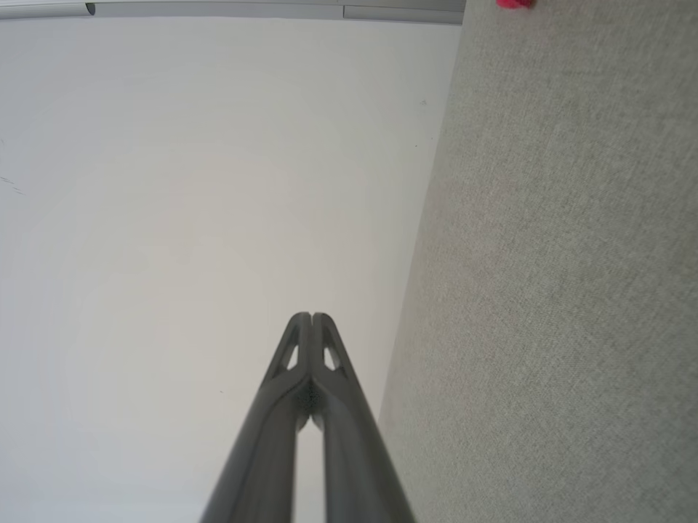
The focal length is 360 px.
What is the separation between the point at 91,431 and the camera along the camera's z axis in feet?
2.064

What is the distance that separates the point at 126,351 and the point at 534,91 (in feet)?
2.156

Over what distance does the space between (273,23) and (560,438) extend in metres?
0.538

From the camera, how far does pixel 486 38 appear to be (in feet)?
0.864

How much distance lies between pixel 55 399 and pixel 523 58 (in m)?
0.825

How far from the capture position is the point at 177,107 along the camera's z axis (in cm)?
47.6

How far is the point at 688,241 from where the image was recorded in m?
0.128

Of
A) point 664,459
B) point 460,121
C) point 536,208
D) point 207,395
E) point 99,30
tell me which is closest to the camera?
point 664,459

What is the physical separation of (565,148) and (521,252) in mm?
59

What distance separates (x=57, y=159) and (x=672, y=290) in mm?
638

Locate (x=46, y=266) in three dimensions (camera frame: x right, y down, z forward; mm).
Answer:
(-473, 9, 505)

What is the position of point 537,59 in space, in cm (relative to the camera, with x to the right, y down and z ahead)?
(10.3, -11.1, 20.4)

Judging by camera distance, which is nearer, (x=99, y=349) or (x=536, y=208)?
(x=536, y=208)

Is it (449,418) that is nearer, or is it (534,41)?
(534,41)

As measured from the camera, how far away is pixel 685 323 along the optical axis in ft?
0.424

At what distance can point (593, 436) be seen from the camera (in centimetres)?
16.4

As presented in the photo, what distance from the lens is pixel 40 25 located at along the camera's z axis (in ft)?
1.325

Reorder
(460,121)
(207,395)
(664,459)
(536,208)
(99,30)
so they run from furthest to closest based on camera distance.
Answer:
(207,395) → (99,30) → (460,121) → (536,208) → (664,459)

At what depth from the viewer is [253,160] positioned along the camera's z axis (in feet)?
1.705

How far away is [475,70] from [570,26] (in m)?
0.107

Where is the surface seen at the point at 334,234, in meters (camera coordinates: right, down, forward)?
(-0.023, -0.044, 0.580)

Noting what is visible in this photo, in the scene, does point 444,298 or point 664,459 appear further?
point 444,298

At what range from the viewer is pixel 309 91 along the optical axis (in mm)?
502
